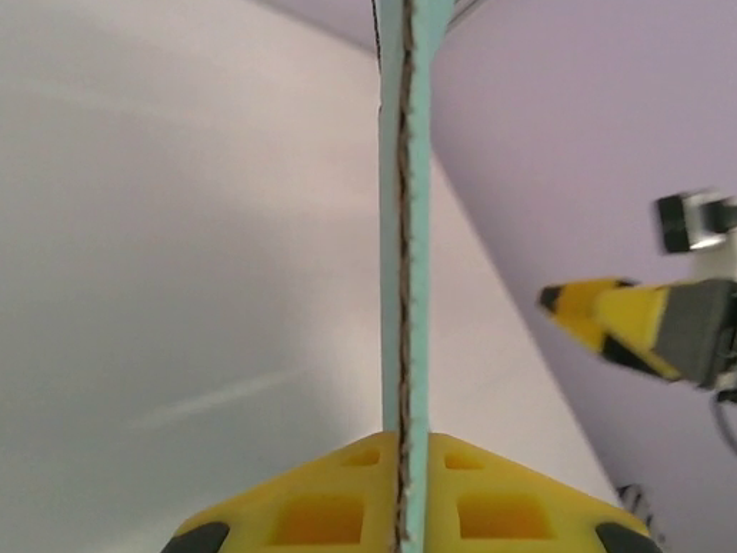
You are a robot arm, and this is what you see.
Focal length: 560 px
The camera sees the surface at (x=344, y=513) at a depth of 7.2 cm.
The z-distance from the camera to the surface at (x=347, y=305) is 47.9 cm.
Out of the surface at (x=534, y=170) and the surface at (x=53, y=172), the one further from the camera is the surface at (x=534, y=170).
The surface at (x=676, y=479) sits 71.5 cm from the camera.
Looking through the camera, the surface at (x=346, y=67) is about 72.3 cm away.
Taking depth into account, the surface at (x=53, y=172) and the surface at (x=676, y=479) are 77.0 cm apart.
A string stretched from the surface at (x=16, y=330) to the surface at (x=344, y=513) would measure 25.6 cm.
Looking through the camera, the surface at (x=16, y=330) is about 27.0 cm away.
